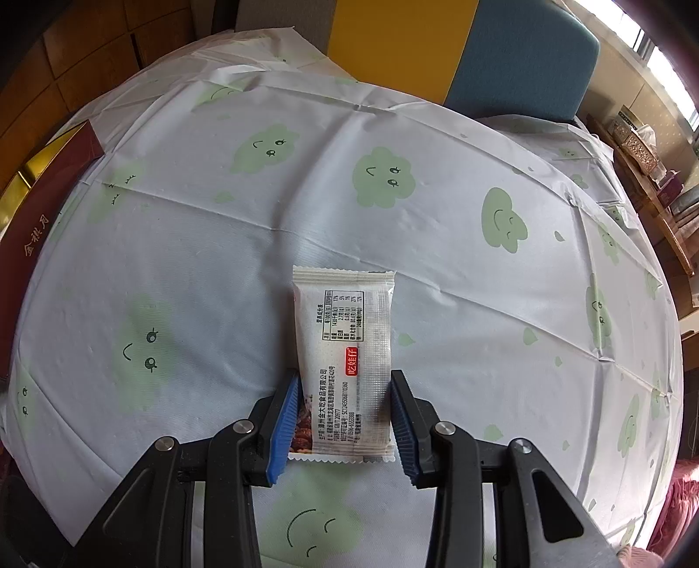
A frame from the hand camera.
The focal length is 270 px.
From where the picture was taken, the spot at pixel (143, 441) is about 9 cm away.
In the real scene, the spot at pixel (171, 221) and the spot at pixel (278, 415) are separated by 14 cm, point to point.
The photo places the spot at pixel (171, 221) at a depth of 14 cm.
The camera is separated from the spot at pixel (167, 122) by 18 cm.
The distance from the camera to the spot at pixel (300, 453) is 10 cm.
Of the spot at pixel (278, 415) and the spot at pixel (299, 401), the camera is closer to the spot at pixel (278, 415).
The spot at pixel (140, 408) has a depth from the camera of 10 cm.
